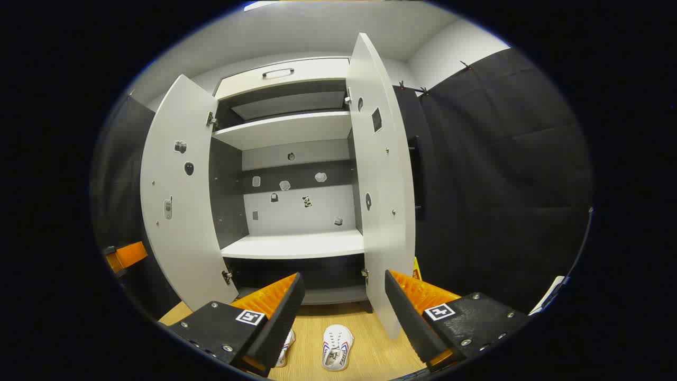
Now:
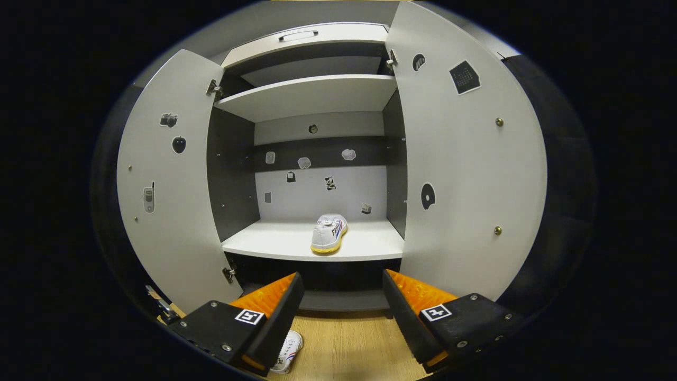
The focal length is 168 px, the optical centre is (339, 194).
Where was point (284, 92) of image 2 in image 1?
[268, 128]
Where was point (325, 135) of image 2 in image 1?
[301, 161]
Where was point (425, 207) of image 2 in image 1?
[368, 209]
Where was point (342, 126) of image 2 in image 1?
[315, 153]
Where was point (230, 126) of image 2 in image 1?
[224, 154]
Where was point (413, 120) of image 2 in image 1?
[359, 149]
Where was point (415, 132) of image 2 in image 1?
[360, 158]
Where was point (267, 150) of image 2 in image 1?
[254, 175]
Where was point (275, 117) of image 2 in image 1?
[260, 146]
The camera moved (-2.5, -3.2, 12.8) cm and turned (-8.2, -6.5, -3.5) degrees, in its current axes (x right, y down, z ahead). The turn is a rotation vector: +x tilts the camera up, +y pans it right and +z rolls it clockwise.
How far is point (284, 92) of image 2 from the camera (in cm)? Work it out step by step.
Match in image 1: (268, 128)
Lens distortion: too large to triangulate
Estimated depth ≈ 36.7 cm
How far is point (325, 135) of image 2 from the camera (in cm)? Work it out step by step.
Match in image 1: (301, 161)
Lens distortion: too large to triangulate
Estimated depth ≈ 58.4 cm
